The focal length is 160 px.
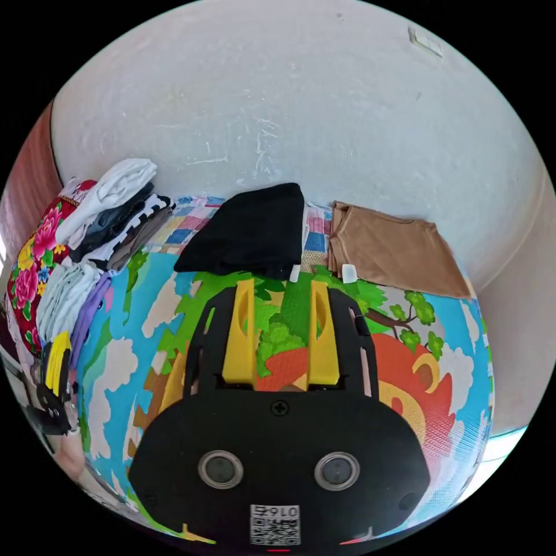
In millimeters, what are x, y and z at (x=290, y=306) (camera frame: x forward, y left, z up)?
(324, -20, -50)

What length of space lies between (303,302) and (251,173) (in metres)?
0.52

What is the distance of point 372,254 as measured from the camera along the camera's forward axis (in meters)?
0.41

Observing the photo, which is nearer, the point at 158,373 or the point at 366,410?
the point at 366,410

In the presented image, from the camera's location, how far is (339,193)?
535mm

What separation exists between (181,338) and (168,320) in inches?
2.39

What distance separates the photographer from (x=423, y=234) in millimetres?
451

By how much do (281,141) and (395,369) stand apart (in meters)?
0.68

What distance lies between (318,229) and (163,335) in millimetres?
499

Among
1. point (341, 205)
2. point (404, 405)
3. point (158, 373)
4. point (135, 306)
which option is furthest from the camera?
point (341, 205)

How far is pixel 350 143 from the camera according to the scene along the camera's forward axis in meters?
0.38

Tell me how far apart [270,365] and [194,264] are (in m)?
0.29

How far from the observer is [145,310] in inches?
12.77

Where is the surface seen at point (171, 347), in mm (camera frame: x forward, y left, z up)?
(272, 219, -131)

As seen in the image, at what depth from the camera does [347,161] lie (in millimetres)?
433

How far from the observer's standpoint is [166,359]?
0.26 meters

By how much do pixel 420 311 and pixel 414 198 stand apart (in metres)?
0.47

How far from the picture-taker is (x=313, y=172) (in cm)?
49.2

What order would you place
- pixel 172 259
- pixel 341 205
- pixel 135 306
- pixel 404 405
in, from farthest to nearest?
pixel 341 205, pixel 172 259, pixel 135 306, pixel 404 405

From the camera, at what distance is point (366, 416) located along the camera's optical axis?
0.130 feet

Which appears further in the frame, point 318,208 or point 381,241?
point 318,208

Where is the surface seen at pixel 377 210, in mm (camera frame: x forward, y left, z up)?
(546, -385, 283)

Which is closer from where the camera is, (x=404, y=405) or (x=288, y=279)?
(x=404, y=405)
